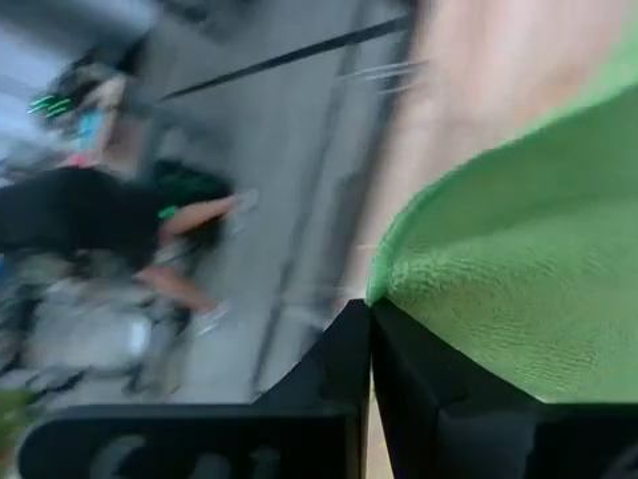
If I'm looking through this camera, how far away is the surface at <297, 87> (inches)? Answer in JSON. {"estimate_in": 108}
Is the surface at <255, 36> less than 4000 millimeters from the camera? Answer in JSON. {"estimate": true}
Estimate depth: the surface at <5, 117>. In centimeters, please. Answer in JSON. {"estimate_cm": 372}
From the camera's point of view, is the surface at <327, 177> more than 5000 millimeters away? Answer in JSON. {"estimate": false}
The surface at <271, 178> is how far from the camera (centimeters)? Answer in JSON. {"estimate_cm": 270}
